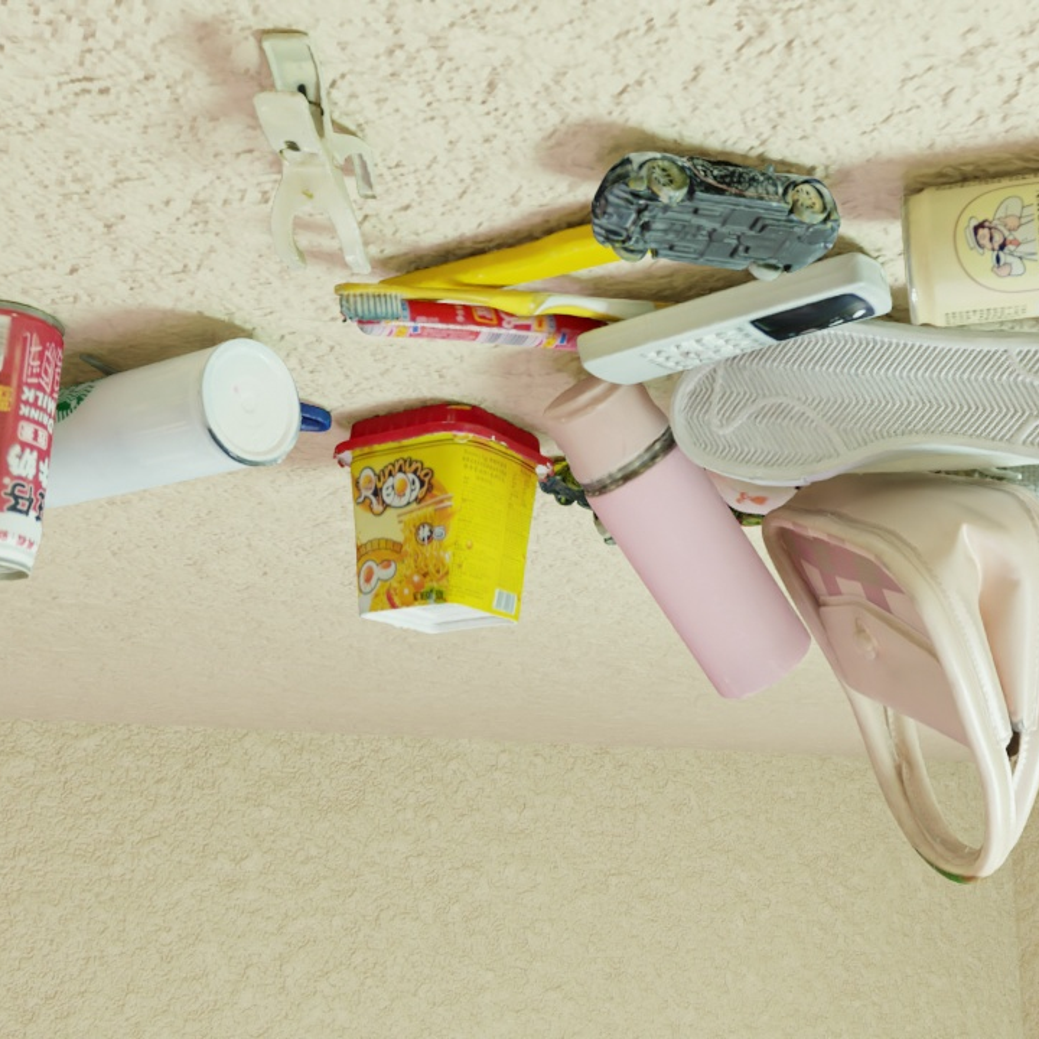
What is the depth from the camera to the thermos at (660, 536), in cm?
76.3
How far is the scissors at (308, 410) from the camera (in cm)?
80.0
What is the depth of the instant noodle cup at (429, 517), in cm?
83.9
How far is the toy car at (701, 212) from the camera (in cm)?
53.9
